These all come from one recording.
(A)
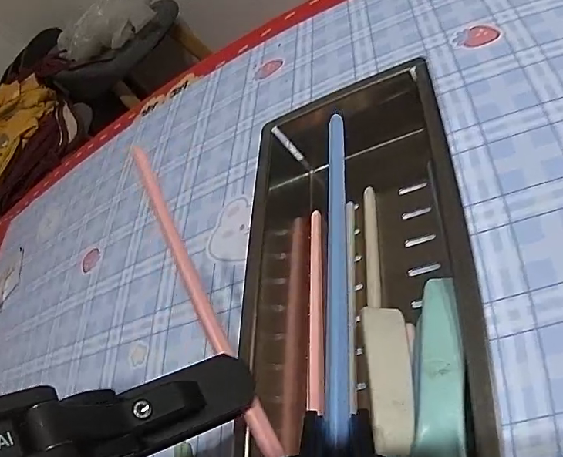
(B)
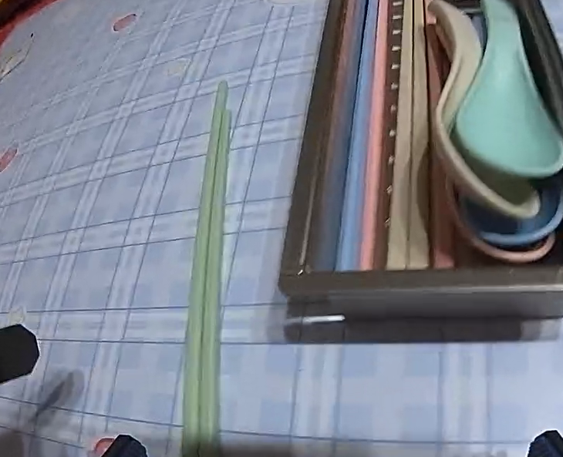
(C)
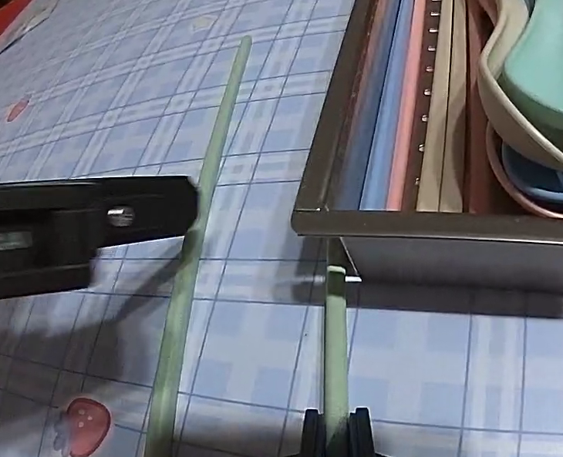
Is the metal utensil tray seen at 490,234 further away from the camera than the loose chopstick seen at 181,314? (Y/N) N
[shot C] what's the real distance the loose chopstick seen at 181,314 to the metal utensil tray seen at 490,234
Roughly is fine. 0.11m
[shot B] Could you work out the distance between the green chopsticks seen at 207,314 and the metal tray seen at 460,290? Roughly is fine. 0.11m
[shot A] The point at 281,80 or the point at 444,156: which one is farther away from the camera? the point at 281,80
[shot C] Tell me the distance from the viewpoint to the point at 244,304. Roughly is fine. 0.16m
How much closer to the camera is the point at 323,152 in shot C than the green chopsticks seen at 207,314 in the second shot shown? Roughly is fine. 0.06m
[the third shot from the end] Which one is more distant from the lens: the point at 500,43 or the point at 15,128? the point at 15,128
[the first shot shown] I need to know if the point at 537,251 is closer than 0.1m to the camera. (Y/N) N
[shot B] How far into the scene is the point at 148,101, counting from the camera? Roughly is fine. 0.30m
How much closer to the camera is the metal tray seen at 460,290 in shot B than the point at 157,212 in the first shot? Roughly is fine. 0.23m
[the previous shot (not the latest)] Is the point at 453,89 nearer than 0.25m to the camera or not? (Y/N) Y
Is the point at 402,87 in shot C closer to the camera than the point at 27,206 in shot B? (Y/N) Y
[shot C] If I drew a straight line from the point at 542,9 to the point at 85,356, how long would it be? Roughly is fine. 0.22m
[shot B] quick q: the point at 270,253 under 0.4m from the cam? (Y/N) Y
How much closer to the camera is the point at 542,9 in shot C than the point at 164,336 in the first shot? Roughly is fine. 0.14m
